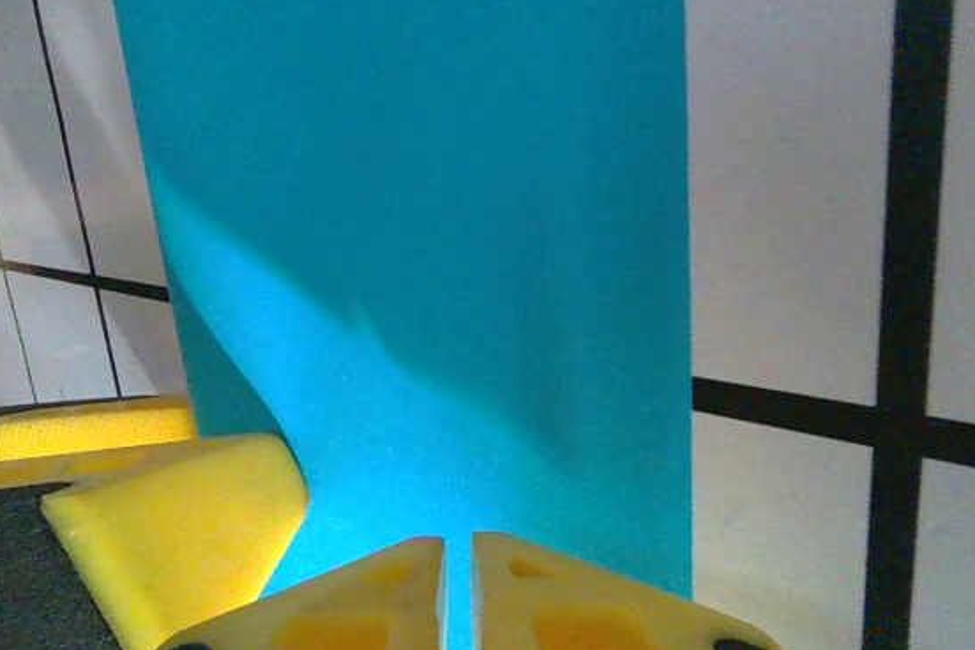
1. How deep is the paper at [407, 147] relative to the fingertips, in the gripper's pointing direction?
2.8 centimeters
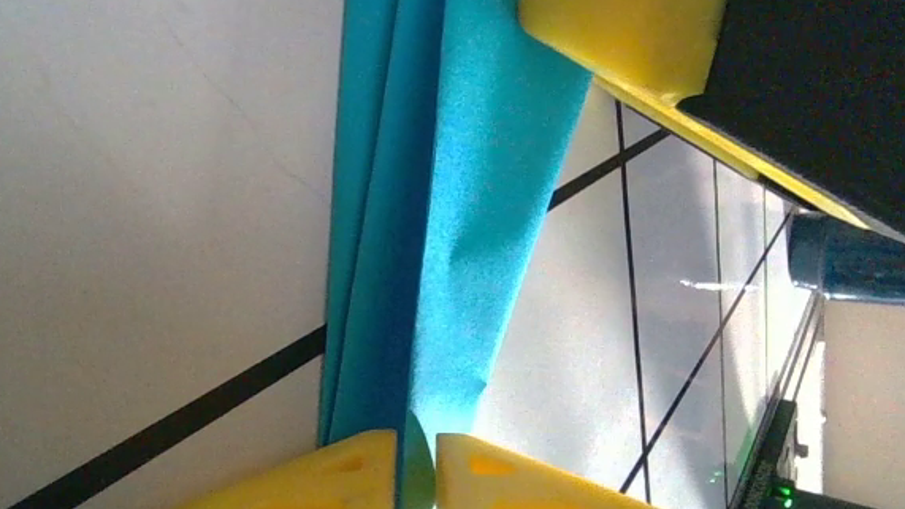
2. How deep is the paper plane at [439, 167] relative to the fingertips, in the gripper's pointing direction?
2.6 centimeters
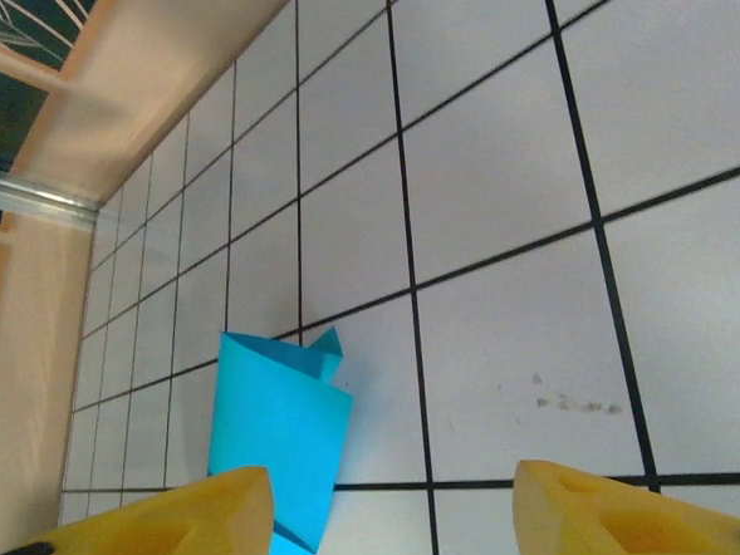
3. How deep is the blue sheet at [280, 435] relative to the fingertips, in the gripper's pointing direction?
14.6 centimeters
